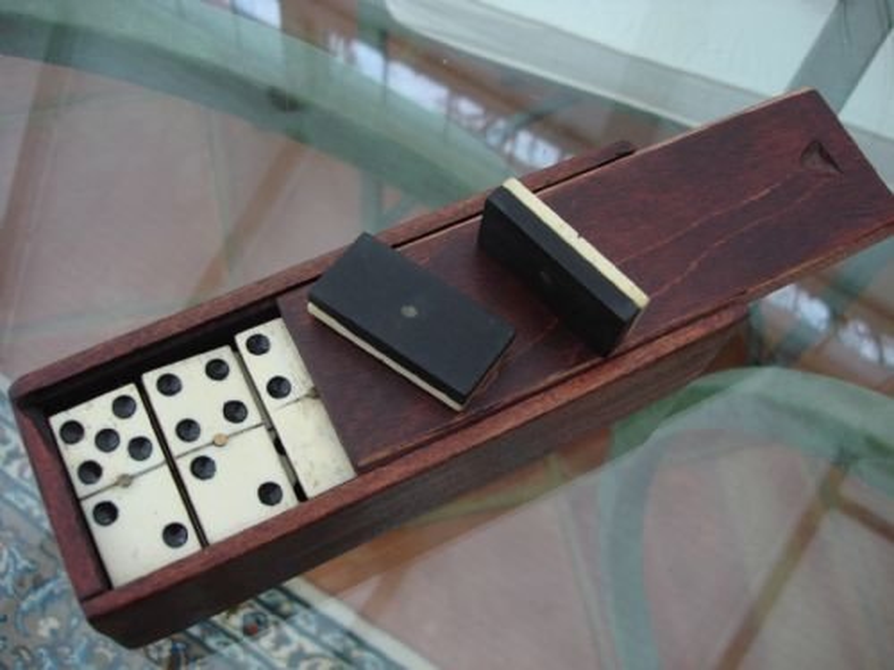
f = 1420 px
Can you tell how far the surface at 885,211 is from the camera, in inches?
~13.5 inches.

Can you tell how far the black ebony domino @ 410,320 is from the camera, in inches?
~12.4 inches.

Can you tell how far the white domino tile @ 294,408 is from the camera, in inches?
~12.7 inches.

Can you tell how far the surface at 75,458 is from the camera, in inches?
~12.5 inches.

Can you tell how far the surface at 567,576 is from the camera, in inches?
~15.0 inches.

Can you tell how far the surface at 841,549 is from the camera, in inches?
~15.3 inches.

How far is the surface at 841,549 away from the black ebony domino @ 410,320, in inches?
~5.9 inches.

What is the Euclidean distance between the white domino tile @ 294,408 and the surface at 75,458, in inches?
~2.0 inches.

